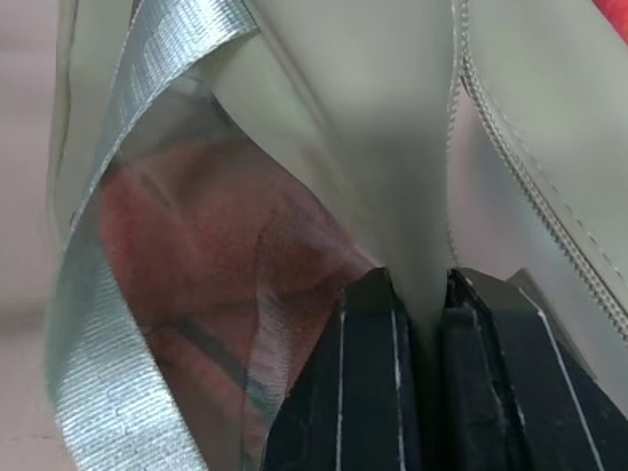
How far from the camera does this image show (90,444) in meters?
0.120

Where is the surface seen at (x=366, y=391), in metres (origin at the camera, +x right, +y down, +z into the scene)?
(0.006, 0.016, 0.066)

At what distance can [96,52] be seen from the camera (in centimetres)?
14.8

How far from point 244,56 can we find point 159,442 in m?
0.074

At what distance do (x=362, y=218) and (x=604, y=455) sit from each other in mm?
40

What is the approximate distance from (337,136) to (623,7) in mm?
389

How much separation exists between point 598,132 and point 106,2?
10.5cm

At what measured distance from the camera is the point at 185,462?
121 millimetres

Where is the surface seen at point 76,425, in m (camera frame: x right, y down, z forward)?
(-0.044, 0.036, 0.121)

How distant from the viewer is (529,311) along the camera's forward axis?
74mm

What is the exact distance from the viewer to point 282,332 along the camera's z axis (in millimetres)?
143

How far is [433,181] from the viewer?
0.082 meters

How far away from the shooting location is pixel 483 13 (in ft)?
0.367

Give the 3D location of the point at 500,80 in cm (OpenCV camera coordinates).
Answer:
(3.3, -2.7, 10.8)

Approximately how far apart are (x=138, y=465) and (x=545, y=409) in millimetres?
84

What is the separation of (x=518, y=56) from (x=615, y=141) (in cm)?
2.4

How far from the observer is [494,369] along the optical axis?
0.224 feet

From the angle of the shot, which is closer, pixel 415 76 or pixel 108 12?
pixel 415 76

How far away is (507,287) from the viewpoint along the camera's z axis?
8.0cm
